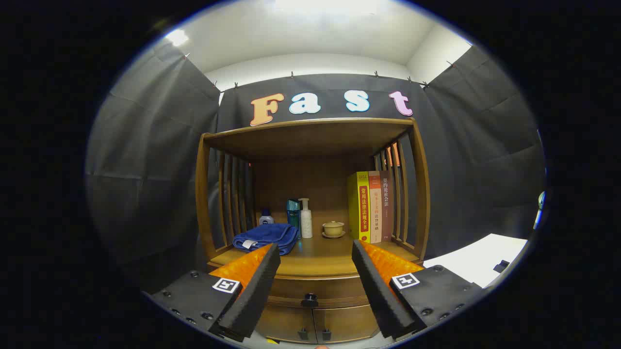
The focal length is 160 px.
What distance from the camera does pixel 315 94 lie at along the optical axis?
0.859 meters

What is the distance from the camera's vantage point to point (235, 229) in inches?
19.96

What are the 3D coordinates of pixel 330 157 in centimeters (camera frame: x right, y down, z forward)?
(6.9, -12.2, 70.1)

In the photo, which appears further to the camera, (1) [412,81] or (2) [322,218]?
(1) [412,81]

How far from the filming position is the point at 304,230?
0.631 meters

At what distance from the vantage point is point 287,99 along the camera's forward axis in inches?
34.15

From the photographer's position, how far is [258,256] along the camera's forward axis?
0.117 m

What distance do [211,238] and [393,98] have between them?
126.8 centimetres

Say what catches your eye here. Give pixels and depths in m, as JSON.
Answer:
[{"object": "closed drawer", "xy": [316, 290], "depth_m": 0.291}, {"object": "small white-capped jar", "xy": [265, 218], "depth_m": 0.649}, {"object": "top shelf", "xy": [311, 133], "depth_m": 0.439}, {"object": "folded blue towel", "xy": [266, 237], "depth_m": 0.456}, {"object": "saucer", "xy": [333, 237], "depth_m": 0.591}, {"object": "white pump bottle", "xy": [306, 218], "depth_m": 0.639}]

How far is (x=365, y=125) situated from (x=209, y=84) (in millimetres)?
1340

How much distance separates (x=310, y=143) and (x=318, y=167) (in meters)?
0.213

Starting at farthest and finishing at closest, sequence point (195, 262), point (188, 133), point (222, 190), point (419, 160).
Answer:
point (188, 133), point (195, 262), point (222, 190), point (419, 160)

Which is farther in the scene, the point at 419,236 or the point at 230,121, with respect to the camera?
the point at 230,121

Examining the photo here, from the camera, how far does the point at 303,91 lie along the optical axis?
0.867m

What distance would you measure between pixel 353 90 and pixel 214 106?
1070 mm

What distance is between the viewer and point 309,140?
0.492 metres

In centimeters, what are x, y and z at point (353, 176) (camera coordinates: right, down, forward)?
(14.4, -1.8, 57.2)

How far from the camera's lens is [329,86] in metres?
0.860
